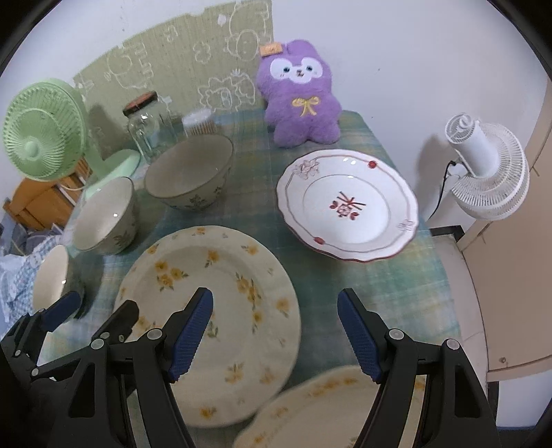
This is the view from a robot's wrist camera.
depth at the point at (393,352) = 6 cm.
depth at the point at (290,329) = 16 cm.
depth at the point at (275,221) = 26 cm.
